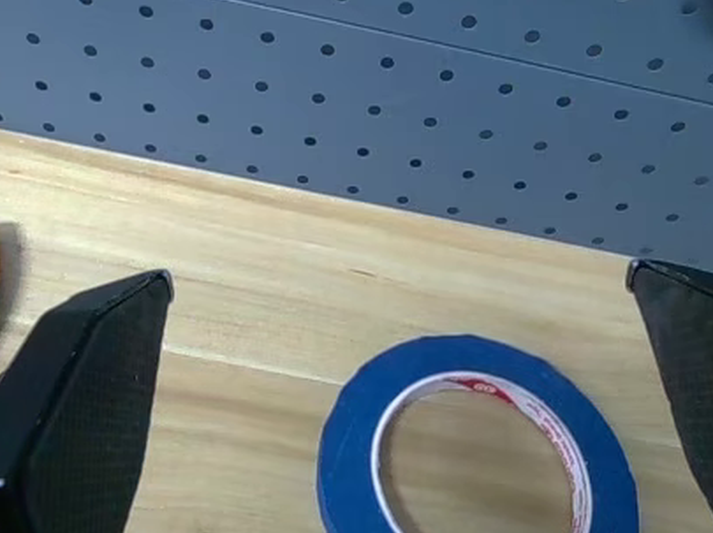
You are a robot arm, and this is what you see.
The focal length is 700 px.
What's nearer the camera in this picture, the point at <333, 521> or the point at <344, 343>?
1: the point at <344, 343>
2: the point at <333, 521>
Answer:
2: the point at <333, 521>
which of the flat blue tape near <476, 489> and the point at <94, 298> does the camera see from farther away
1: the point at <94, 298>
2: the flat blue tape near <476, 489>
Answer:
2: the flat blue tape near <476, 489>
What depth would a depth sensor at the camera report for the point at <308, 403>?
1: 25.6 centimetres
2: 10.9 centimetres
3: 16.7 centimetres
Answer:
1: 25.6 centimetres
